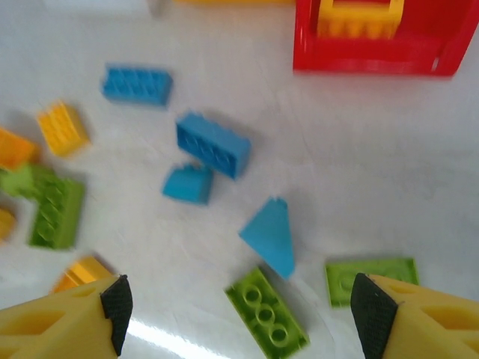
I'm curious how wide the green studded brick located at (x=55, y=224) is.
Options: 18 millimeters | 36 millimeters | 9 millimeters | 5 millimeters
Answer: 36 millimeters
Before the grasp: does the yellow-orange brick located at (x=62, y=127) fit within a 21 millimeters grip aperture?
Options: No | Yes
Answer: No
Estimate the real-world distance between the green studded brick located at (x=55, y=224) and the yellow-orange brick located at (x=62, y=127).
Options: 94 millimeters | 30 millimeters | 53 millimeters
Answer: 94 millimeters
